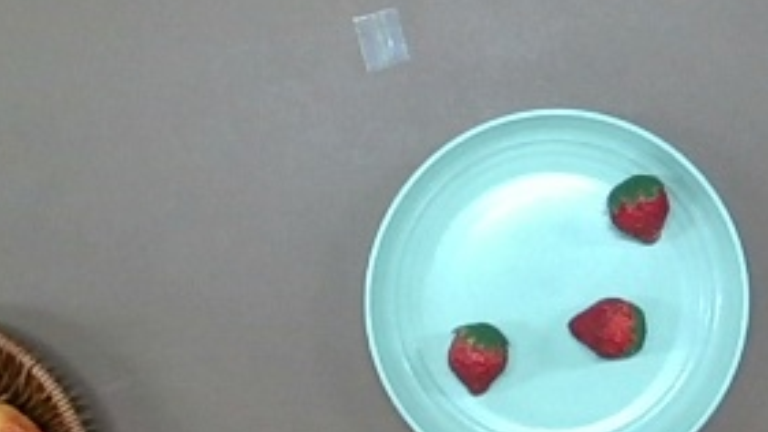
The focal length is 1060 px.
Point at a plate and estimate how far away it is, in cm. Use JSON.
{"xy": [496, 233], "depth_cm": 56.5}
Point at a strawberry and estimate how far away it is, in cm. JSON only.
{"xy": [613, 326], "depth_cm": 53.7}
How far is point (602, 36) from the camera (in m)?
0.561
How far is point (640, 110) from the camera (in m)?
0.562
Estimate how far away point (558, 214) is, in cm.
56.3
